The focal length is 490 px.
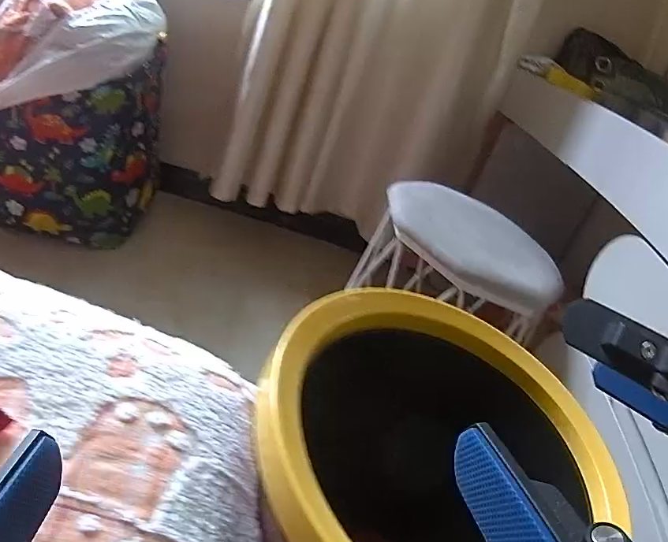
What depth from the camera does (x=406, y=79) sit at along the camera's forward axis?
114.0cm

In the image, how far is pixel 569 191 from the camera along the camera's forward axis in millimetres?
1319

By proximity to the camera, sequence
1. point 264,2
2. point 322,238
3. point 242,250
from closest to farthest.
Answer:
point 264,2, point 242,250, point 322,238

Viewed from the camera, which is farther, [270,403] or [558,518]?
[270,403]

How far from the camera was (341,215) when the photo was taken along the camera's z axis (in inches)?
54.00

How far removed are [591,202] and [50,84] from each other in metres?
1.449

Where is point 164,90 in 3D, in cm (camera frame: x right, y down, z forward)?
(-43.8, -49.4, 118.9)

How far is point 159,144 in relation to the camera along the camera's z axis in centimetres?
126.7

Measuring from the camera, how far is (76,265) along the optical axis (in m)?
0.998

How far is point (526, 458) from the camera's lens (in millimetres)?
339

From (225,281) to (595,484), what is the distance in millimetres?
987

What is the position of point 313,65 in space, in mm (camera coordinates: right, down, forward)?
(-35, -492, 1094)

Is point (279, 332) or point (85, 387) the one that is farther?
point (279, 332)

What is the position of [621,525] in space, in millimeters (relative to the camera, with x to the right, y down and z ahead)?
(196, 157, 244)

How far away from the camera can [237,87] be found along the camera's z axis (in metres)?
1.175

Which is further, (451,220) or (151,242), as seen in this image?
(151,242)

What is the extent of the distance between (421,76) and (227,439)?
3.523 feet

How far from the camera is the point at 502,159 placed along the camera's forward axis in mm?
1289

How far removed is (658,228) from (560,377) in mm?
280

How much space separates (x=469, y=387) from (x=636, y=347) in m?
0.240

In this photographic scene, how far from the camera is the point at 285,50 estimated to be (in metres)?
1.053

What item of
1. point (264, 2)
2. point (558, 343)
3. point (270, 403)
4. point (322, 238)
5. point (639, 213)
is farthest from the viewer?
point (322, 238)

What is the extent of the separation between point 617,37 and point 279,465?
150.0 cm
